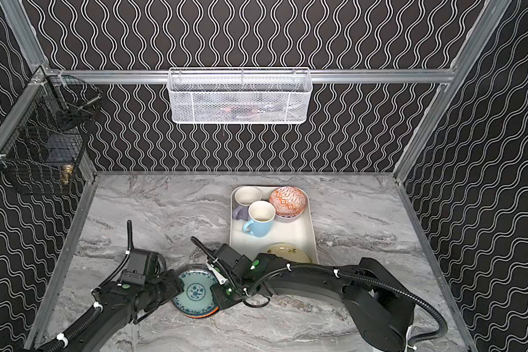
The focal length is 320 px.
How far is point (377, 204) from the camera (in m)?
1.16
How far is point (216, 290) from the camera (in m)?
0.80
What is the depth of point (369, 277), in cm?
54.0
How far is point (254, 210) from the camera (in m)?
1.00
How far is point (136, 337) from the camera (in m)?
0.86
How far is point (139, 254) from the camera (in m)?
0.70
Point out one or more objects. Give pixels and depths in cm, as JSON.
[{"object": "orange patterned bowl", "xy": [287, 201], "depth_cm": 108.6}, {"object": "lavender mug", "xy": [245, 196], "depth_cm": 107.8}, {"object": "black wire basket", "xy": [39, 152], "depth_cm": 94.8}]
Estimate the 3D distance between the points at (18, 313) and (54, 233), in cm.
26.9
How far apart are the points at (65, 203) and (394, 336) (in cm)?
102.2
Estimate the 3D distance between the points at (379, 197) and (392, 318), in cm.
74.8
